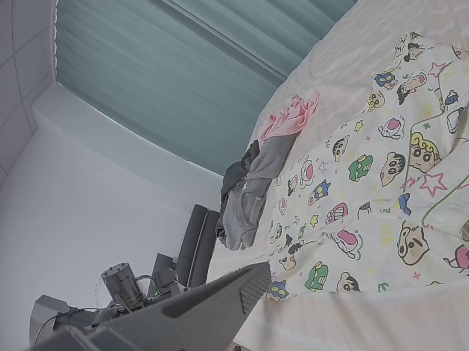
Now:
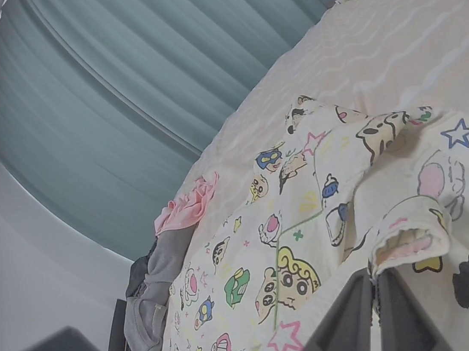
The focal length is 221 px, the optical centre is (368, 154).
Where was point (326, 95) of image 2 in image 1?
[434, 34]
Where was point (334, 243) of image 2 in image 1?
[451, 131]
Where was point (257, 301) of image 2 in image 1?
[382, 172]
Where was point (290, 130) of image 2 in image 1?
[406, 59]
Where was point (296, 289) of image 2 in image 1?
[423, 158]
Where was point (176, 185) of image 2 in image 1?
[259, 106]
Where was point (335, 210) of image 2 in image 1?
[456, 111]
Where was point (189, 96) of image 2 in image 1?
[275, 25]
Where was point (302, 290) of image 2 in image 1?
[426, 159]
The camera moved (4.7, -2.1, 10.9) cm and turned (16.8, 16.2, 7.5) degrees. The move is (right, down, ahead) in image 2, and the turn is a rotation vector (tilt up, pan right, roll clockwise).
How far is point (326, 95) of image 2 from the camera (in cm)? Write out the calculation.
Match in image 1: (434, 34)
Lens distortion: too large to triangulate
Depth ≈ 32.8 cm
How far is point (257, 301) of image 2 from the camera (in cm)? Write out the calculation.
Match in image 1: (382, 172)
Lens distortion: too large to triangulate
Depth ≈ 16.7 cm
